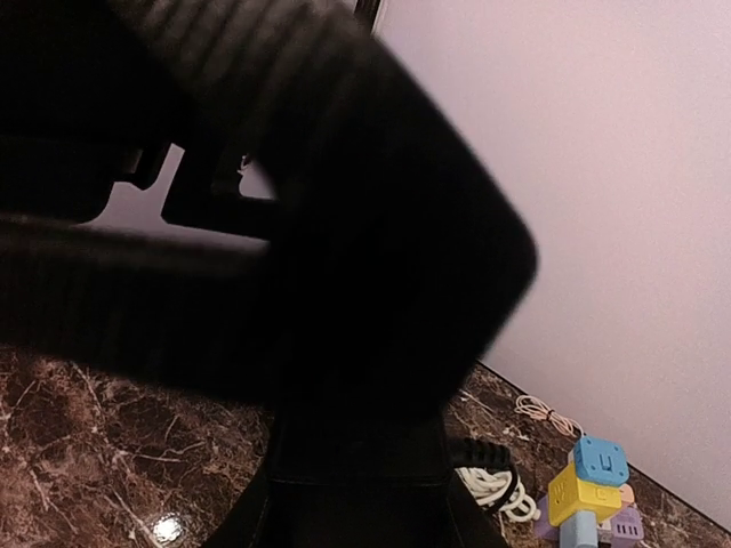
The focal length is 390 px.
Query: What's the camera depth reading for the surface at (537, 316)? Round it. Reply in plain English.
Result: Roughly 0.56 m.
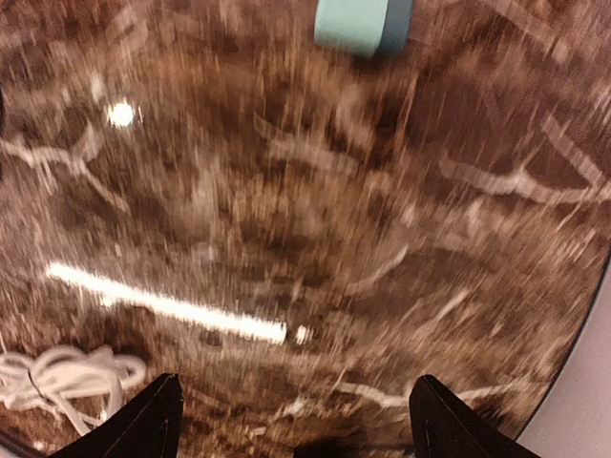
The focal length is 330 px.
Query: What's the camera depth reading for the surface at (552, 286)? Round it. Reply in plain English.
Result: Roughly 0.20 m.
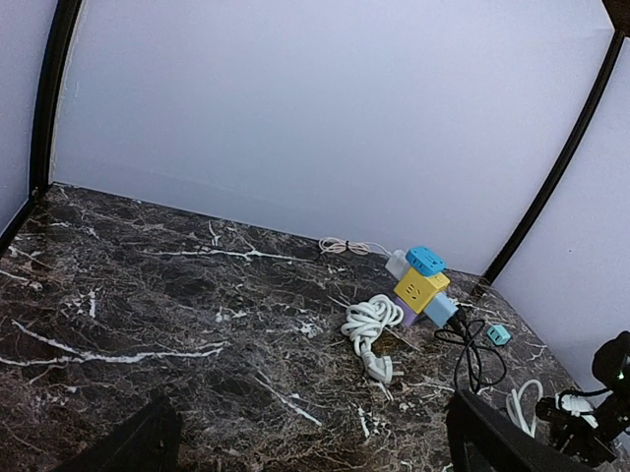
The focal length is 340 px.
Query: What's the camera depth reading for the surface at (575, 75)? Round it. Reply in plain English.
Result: Roughly 0.66 m.
